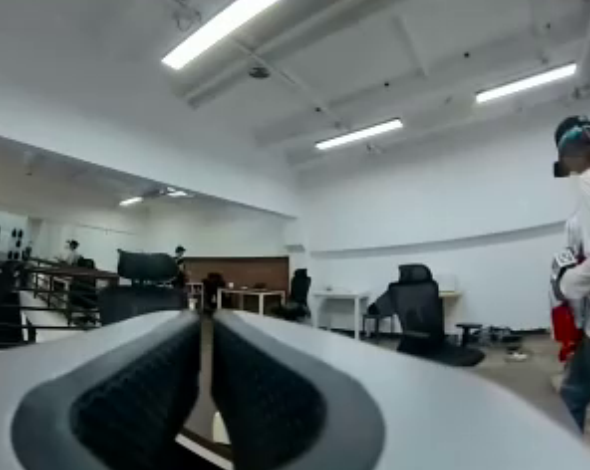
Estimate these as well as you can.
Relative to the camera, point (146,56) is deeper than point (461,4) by 0.4m.
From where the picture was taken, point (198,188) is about 3.9m away.
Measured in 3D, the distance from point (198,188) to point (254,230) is 3.0m.
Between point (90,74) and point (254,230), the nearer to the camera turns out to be point (90,74).
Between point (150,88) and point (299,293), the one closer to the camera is point (150,88).
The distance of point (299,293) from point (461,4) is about 4.8m.
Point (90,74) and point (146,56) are 0.7m apart.
